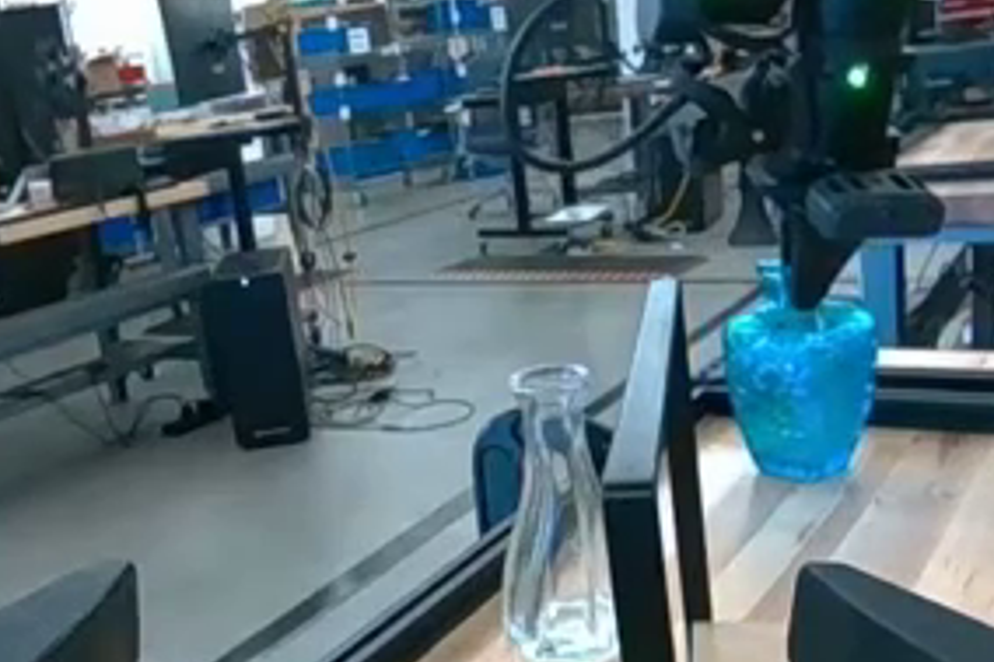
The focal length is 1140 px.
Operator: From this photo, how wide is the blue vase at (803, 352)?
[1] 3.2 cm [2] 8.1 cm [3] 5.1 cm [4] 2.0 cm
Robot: 2
